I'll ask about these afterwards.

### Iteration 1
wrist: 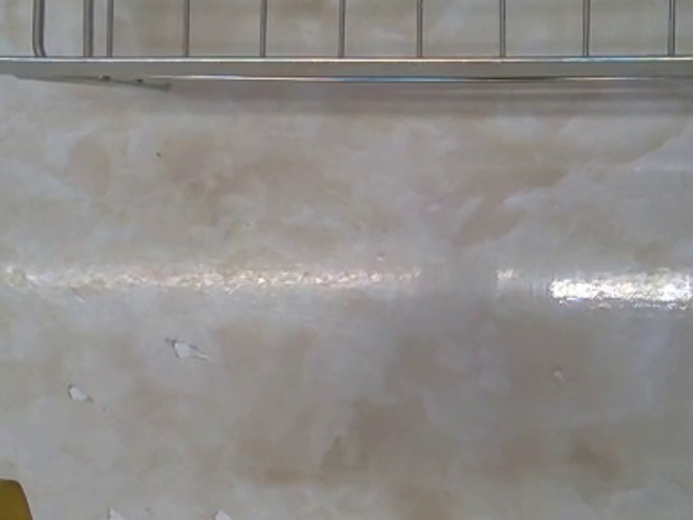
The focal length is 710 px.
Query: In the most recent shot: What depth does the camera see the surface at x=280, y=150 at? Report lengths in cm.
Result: 29.3

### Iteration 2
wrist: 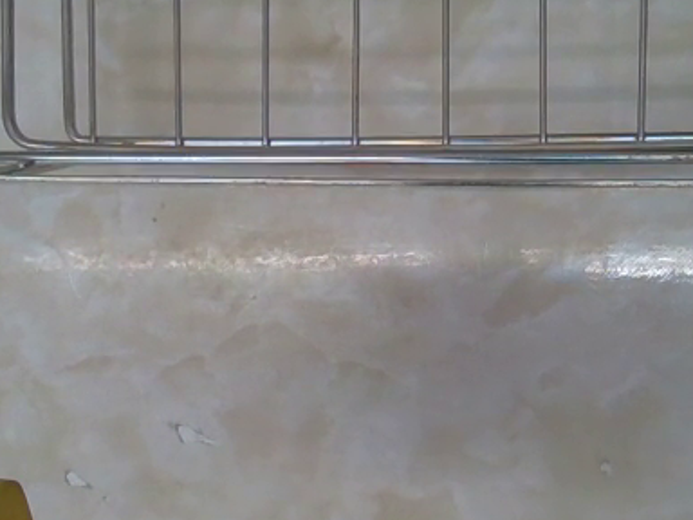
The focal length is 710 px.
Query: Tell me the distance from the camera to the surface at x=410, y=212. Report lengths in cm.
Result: 25.3

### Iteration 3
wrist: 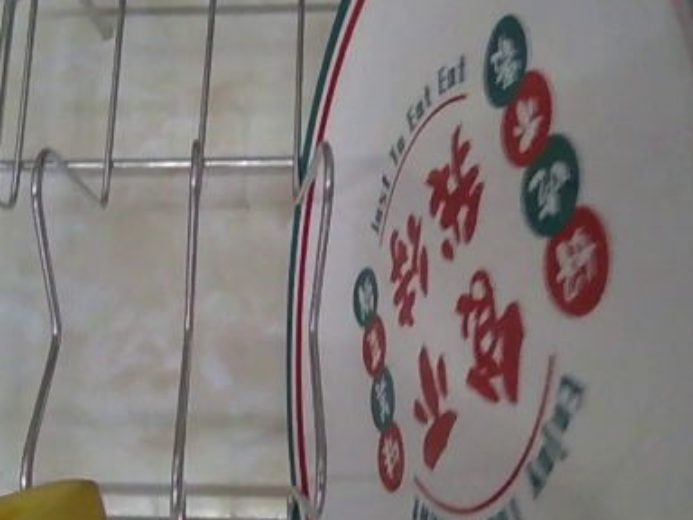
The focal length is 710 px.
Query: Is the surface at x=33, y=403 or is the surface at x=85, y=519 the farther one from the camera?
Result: surface at x=33, y=403
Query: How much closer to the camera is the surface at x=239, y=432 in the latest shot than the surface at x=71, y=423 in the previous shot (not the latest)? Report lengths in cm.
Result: 4.7
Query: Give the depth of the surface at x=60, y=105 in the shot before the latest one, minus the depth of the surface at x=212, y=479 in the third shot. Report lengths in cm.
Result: 4.1
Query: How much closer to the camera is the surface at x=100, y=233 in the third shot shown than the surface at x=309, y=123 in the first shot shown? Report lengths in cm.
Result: 3.9
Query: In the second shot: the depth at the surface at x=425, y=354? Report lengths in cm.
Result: 25.5
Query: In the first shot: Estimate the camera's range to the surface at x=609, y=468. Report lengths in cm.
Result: 27.5
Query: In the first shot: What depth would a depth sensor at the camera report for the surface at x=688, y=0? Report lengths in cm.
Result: 26.7
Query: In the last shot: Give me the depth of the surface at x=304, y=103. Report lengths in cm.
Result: 25.3
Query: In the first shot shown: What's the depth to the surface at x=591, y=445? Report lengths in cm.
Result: 27.6
